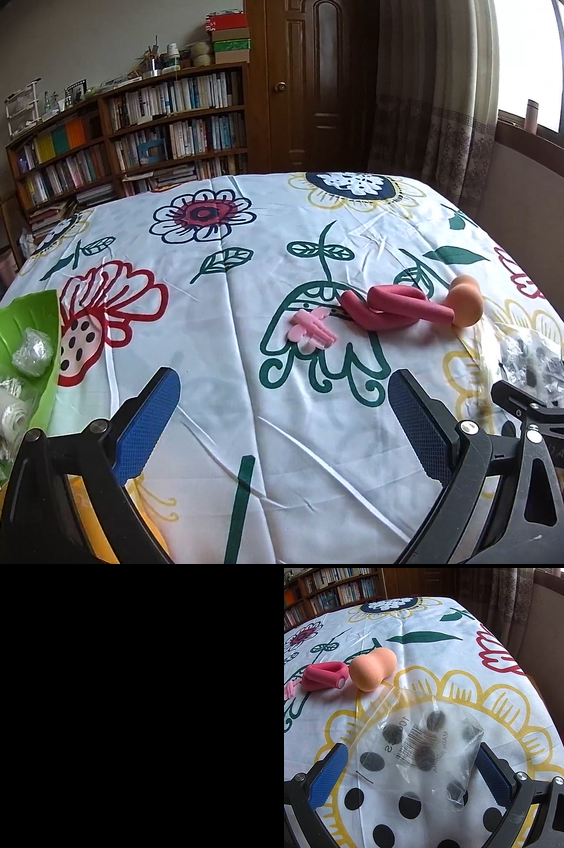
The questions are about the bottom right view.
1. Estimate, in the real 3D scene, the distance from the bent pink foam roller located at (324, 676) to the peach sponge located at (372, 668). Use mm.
58 mm
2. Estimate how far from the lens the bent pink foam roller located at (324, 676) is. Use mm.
147 mm
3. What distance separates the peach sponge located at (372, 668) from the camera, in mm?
139 mm
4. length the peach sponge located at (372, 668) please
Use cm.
5.2 cm
